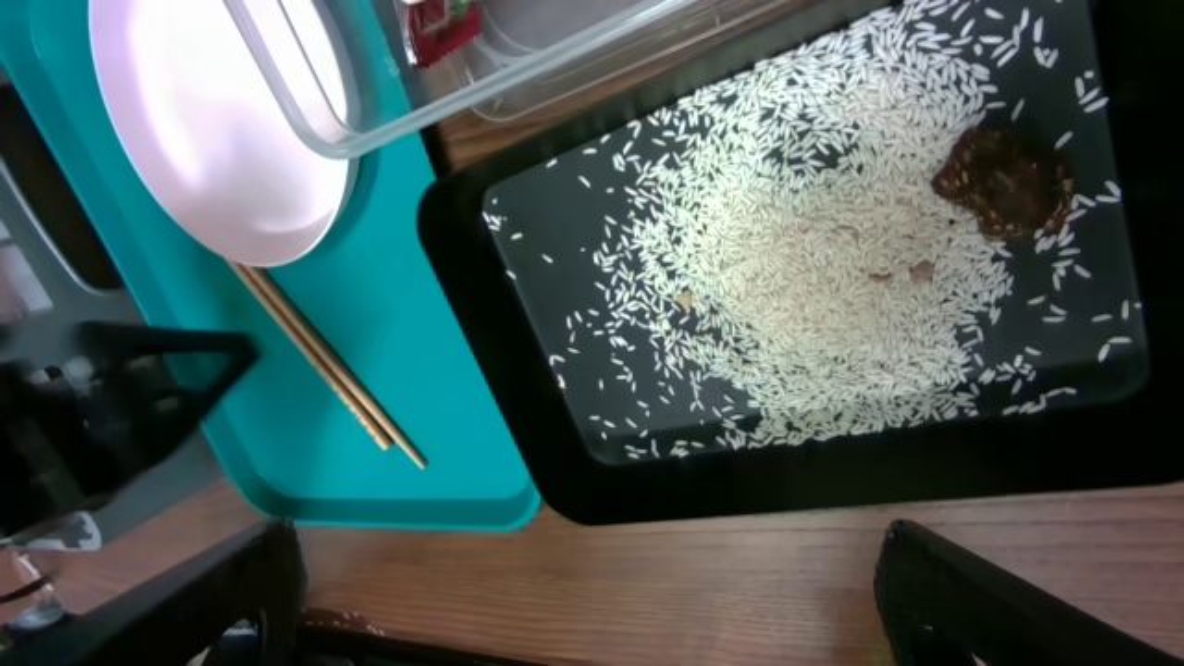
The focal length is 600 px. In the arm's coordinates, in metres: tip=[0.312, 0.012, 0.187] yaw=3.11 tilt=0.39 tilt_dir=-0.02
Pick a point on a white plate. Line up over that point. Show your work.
White plate: pixel (252, 193)
Spot straight below the gripper: (758, 238)
Offset right in the image ≈ -0.296 m
Offset up in the image ≈ -0.005 m (measured in the arm's xy plane; from this camera angle, the point appears above the landing spot)
Image right, in the arm's axes = (cos(yaw), sin(yaw)) = (cos(3.11), sin(3.11)) = (-1.000, 0.032)
Image up, in the arm's axes = (-sin(yaw), cos(yaw)) = (-0.032, -1.000)
Move = offset right * image right + offset up * image up = -0.296 * (-1.000, 0.032) + (-0.005) * (-0.032, -1.000) = (0.296, -0.004) m
Target = tip + move = (0.312, 0.012) + (0.296, -0.004) = (0.608, 0.008) m
Length of the move = sqrt(0.296^2 + (-0.004)^2) = 0.296 m
Already lined up (within 0.02 m)? 0.296 >= 0.02, so no
